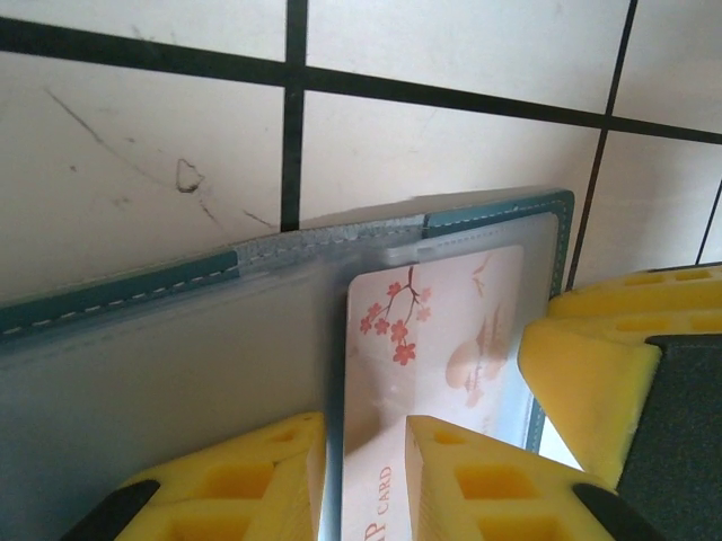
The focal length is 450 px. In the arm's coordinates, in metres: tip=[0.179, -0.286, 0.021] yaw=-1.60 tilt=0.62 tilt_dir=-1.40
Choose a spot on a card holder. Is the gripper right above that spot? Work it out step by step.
Card holder: at (129, 372)
Spot straight below the gripper: (357, 427)
Error right in the picture ≈ -0.040 m
Error up in the picture ≈ 0.025 m
Picture right, in the arm's axes = (cos(yaw), sin(yaw)) = (cos(-1.60), sin(-1.60)) = (-0.029, -1.000)
Picture up, in the arm's axes = (-sin(yaw), cos(yaw)) = (1.000, -0.029)
Move = error right · picture right + error up · picture up = -0.040 · (-0.029, -1.000) + 0.025 · (1.000, -0.029) = (0.026, 0.039) m
Target = tip + move = (0.179, -0.286) + (0.026, 0.039) = (0.205, -0.247) m
Length of the move = √(0.026² + 0.039²) = 0.047 m
Lined up (within 0.02 m)? 0.047 ≥ 0.02, so no
